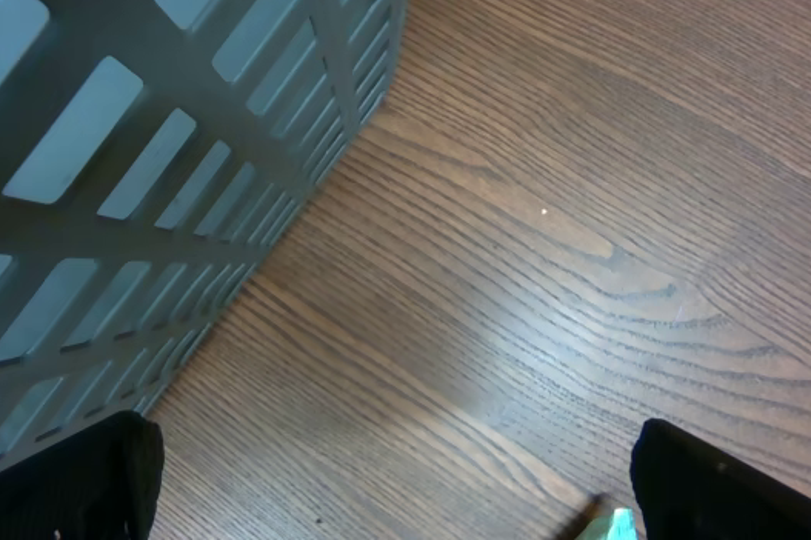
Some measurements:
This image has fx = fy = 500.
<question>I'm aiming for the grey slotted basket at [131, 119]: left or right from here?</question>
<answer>left</answer>
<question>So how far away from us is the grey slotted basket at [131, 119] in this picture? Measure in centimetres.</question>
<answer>9.7</answer>
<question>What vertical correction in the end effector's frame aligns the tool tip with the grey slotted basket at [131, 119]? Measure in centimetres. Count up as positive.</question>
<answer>5.5</answer>
